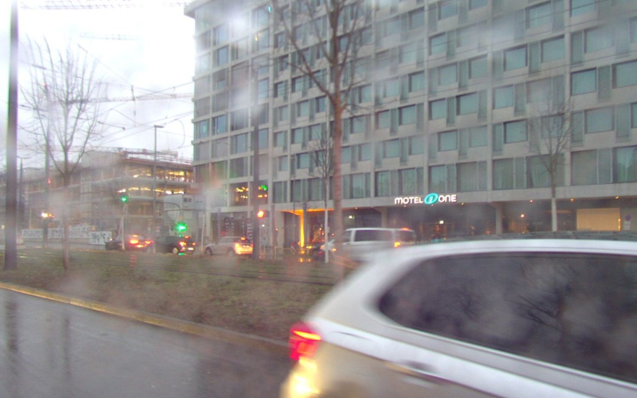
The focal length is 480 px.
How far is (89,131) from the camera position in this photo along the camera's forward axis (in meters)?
14.3

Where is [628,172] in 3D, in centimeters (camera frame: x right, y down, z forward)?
(1721, -140, 2621)

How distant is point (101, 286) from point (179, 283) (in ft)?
6.39

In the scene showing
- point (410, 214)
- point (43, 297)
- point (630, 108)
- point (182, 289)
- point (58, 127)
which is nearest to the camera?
point (43, 297)

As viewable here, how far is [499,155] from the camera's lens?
123ft

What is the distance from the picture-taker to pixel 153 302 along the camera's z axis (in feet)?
29.9

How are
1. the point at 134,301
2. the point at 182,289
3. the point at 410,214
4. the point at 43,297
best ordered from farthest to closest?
the point at 410,214 → the point at 182,289 → the point at 43,297 → the point at 134,301

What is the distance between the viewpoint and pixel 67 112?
13.9 metres

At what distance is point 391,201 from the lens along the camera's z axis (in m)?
43.8

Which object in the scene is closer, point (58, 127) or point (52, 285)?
point (52, 285)

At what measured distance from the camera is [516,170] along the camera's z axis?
36.6m

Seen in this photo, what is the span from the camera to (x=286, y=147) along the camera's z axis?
5433 centimetres

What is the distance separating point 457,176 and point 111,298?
34.7 m

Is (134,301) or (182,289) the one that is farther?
(182,289)

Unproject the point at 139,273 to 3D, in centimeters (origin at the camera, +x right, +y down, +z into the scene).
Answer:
(-589, 239, 1567)

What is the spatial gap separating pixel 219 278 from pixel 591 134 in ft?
98.0

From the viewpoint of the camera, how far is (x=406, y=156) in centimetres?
4319

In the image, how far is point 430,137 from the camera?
4181 centimetres

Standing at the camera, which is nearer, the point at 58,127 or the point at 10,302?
the point at 10,302

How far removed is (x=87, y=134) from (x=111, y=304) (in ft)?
24.7

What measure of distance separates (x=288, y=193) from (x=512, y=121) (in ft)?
82.0

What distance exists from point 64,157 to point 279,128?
41.9m

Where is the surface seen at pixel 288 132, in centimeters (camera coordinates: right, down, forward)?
(-332, -718, 5382)
